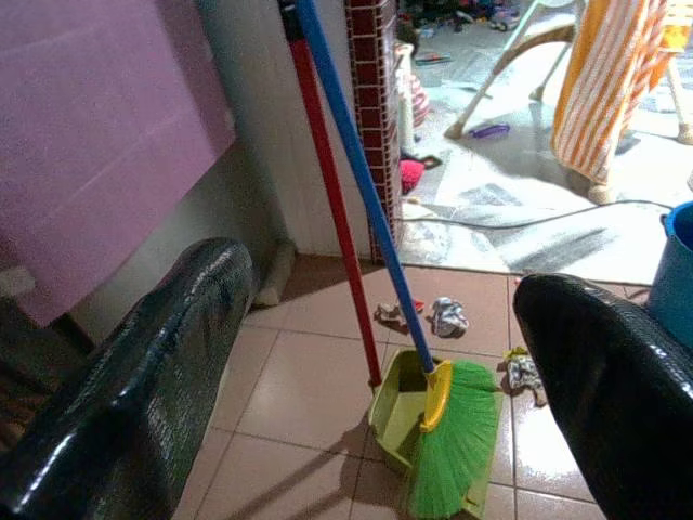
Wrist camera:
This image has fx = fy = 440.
Distance to point (229, 127) exceeds distance to point (422, 490) by how much?
A) 4 centimetres
B) 18 centimetres
C) 9 centimetres
D) 2 centimetres
B
how far away is point (23, 165) from the camera in this shot
A) 116 centimetres
B) 248 centimetres
C) 54 centimetres
D) 532 centimetres
C
What's the distance from my viewpoint to point (429, 306)?
A) 119 centimetres
B) 56 centimetres
A
Distance from point (422, 490) to point (147, 226)?
A) 36 centimetres
B) 68 centimetres
C) 19 centimetres
D) 10 centimetres
B
Which one's nearer, point (654, 49) or point (147, 226)?
A) point (147, 226)
B) point (654, 49)
A
